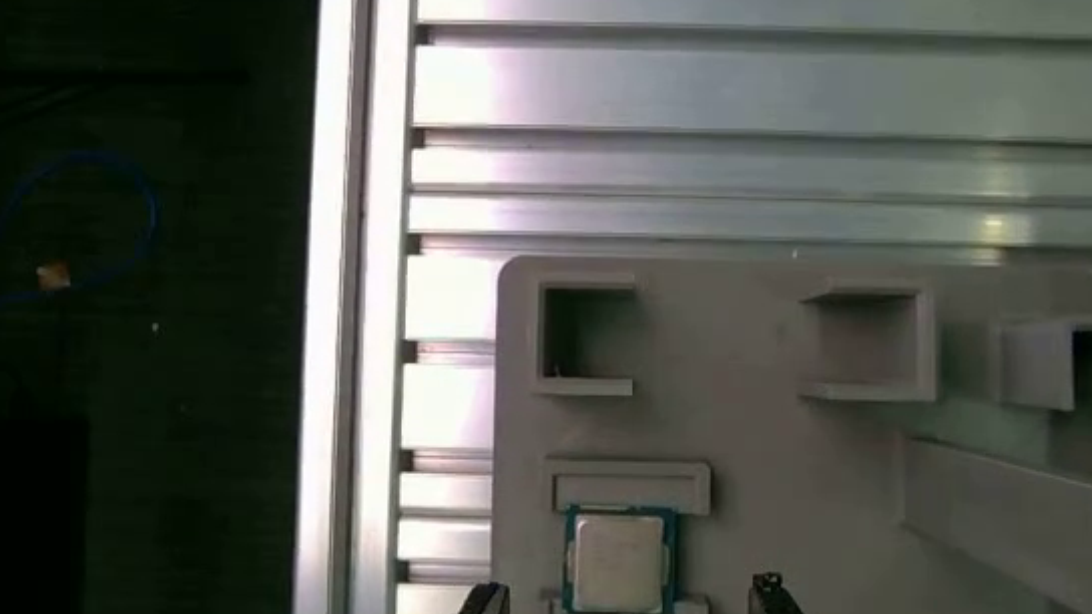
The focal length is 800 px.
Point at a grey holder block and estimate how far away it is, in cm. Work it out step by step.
Location: (675, 486)
Edge pixels: (546, 483), (708, 488)
Span in pixels = √((708 - 546)² + (488 - 483)²) = 162 px
Physical span ≈ 5.5 cm
Distance from the camera = focal length × physical span / span in pixels = 800 × 5.5 / 162 = 27.2 cm
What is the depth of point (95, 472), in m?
1.143
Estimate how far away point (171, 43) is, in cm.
118.3
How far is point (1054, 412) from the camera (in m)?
0.282
